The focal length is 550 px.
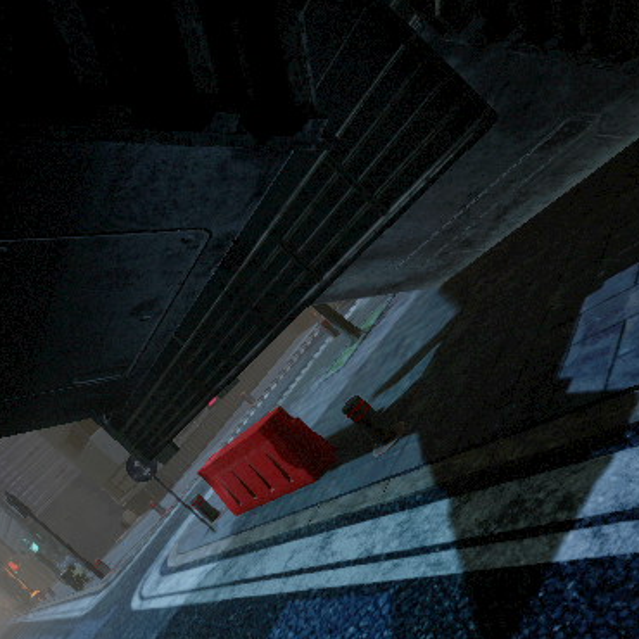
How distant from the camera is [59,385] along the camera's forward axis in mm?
4392

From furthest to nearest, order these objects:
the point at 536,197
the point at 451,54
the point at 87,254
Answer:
the point at 536,197 → the point at 451,54 → the point at 87,254

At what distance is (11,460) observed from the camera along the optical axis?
825 inches

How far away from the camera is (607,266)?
4814mm

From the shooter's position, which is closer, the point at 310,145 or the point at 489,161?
the point at 310,145

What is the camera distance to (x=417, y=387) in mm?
6227

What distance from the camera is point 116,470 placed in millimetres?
21091

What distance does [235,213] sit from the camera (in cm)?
311

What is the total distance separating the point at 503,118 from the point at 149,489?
18.1 metres

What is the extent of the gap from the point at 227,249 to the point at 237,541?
17.0ft

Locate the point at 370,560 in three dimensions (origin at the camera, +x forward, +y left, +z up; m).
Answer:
(4.07, -0.37, -1.81)

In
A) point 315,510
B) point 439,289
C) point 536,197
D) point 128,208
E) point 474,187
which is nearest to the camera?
point 128,208

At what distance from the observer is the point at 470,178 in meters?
6.16

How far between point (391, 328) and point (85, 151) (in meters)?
8.03

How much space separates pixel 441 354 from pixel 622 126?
10.0ft

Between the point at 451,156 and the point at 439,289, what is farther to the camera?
the point at 439,289

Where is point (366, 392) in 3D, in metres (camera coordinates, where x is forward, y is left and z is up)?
(7.79, -0.63, -1.05)

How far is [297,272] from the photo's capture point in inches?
131

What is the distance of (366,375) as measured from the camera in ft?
28.2

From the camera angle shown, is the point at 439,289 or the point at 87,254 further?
the point at 439,289

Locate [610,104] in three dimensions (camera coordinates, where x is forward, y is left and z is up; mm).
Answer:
(5898, -2770, 2050)

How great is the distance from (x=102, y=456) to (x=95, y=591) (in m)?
5.56

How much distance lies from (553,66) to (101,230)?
3959 millimetres
